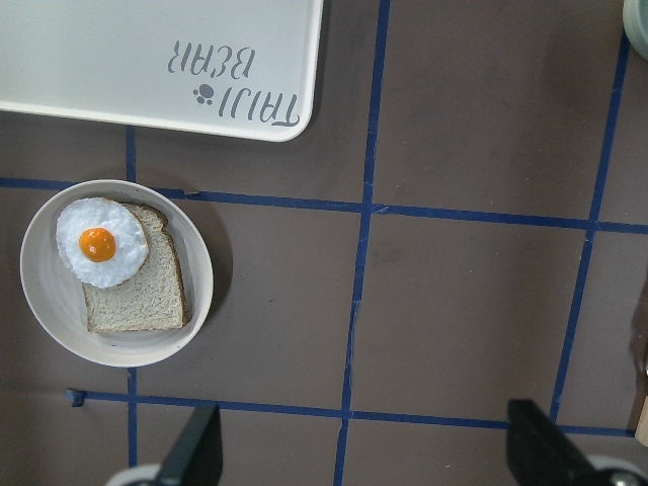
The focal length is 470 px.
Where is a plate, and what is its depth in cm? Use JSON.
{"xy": [53, 291], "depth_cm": 49.9}
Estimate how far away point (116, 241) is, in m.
0.470
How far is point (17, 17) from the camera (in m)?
0.454
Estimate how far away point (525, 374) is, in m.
0.529
